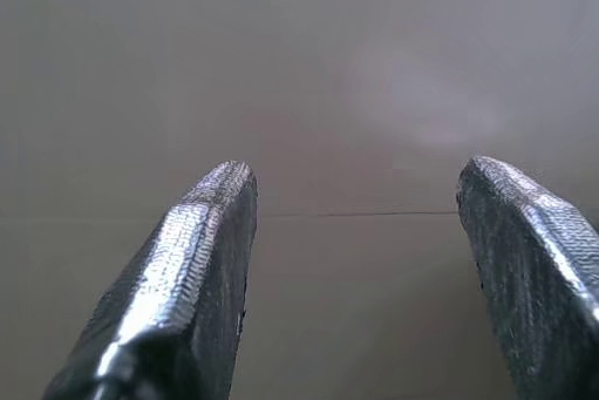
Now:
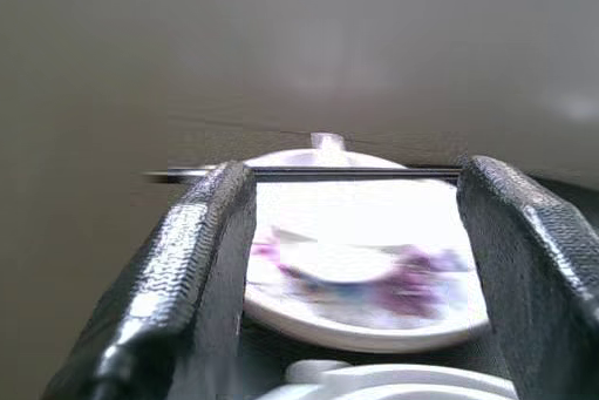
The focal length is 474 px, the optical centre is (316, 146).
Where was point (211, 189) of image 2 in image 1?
on the gripper
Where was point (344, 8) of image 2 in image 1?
[544, 42]
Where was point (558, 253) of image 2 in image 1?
on the gripper
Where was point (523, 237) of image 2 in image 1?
on the gripper
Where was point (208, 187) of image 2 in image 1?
on the gripper
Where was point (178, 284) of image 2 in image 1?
on the gripper
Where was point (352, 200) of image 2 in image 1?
out of view
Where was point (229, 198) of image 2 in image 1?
on the gripper
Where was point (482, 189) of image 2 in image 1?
on the gripper
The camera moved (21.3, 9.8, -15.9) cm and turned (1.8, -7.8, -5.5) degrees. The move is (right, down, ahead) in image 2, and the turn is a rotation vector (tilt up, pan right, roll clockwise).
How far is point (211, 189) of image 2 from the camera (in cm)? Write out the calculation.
Same point in image 1: it moves with the camera, so can't triangulate
Estimated depth ≈ 8.2 cm
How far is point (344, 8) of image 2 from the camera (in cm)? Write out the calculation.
Same point in image 1: (544, 42)
Lens distortion: small
Corrected for the turn = (544, 42) rotated by (-1.8, 7.8, 5.5) degrees = (637, 77)
Shift in x = 637 − 344 = 293 px
Pixels from centre = 637 − 316 = 321 px
Depth = (focal length × move right − pixels from centre × move ahead) ÷ shift = (474 × 21.3 − 321 × (-15.9)) ÷ 293 = (10096.2 − (-5103.9)) ÷ 293 = 15200.1 ÷ 293 = 51.9 cm
